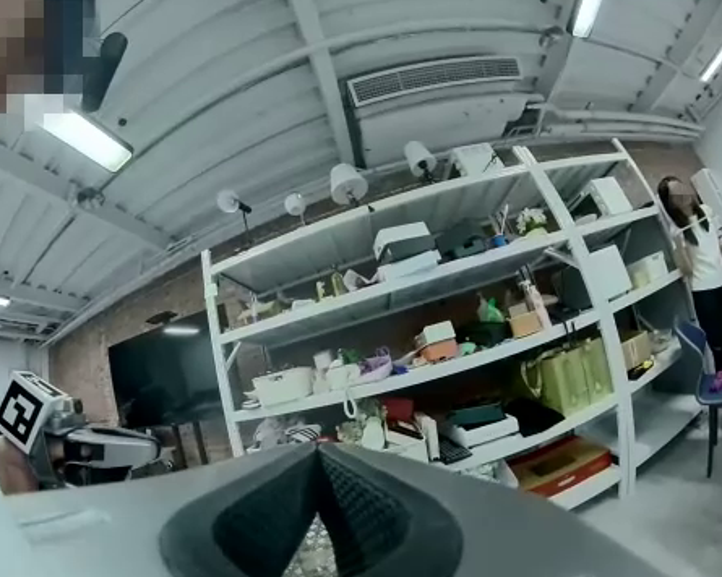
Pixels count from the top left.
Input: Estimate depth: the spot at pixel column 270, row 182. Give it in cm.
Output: About 205.8 cm
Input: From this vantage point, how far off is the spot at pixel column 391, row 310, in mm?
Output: About 1657 mm
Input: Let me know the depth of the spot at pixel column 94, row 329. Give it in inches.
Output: About 78.1 in
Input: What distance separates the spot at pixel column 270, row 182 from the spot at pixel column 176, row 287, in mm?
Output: About 1349 mm
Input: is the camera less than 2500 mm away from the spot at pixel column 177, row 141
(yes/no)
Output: Yes
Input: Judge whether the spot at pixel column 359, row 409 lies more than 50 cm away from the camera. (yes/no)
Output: Yes
